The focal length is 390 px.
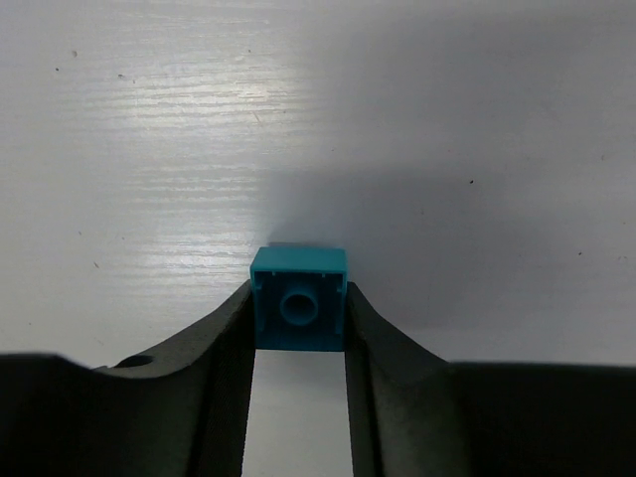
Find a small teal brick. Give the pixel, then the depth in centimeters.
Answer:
[298, 299], 13.1 centimeters

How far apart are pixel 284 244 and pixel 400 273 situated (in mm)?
44

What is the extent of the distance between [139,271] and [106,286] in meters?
0.02

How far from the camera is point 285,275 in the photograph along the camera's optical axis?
4.96 inches

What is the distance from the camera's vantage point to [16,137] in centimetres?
13.4

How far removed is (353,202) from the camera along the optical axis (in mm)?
135

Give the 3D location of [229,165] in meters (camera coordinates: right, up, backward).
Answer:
(-0.030, 0.026, -0.133)

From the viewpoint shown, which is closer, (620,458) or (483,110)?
(620,458)

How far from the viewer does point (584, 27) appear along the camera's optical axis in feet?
0.37

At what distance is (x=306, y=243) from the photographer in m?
0.14

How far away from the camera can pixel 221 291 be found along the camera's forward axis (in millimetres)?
150

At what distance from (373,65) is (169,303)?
0.376 ft

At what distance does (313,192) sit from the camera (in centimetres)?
13.5

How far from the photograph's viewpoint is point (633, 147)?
0.12 meters

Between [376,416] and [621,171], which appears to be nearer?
[376,416]

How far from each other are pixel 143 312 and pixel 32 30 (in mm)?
103

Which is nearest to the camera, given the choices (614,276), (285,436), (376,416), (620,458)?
(620,458)

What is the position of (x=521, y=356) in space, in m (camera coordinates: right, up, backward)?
(0.081, -0.046, -0.153)
